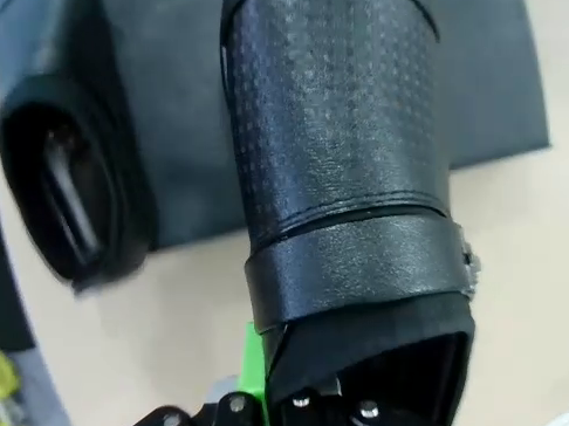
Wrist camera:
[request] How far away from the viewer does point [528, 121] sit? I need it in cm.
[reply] 32.6 cm
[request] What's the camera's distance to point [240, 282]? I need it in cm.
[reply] 37.3 cm
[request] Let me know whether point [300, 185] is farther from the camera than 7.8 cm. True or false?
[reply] true
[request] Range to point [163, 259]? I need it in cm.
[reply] 36.9 cm
